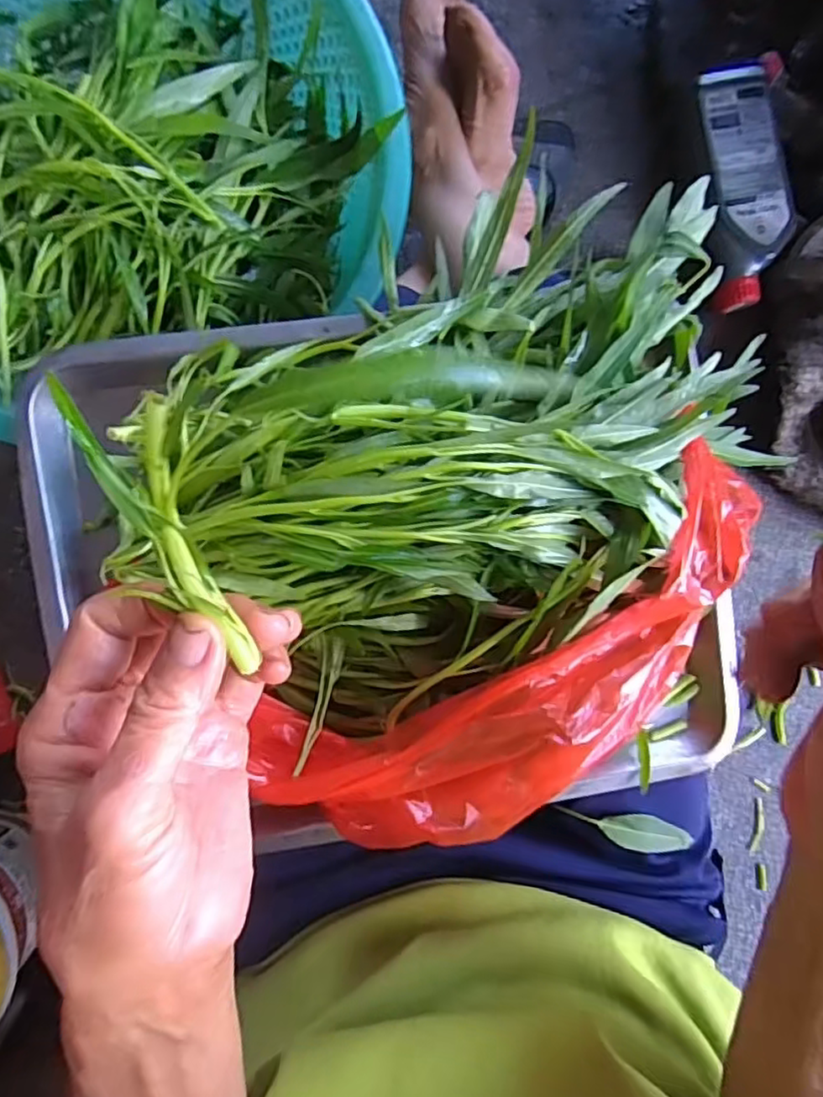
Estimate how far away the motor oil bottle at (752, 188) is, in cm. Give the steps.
Edges: (739, 66), (757, 302)
True span ~ 25.0 cm
Span in the image = sqrt((757 - 739)**2 + (302 - 66)**2) = 237 px
Focal length ~ 640 px
Depth = focal length * true span / span in the image = 640 * 25.0 / 237 = 67.5 cm
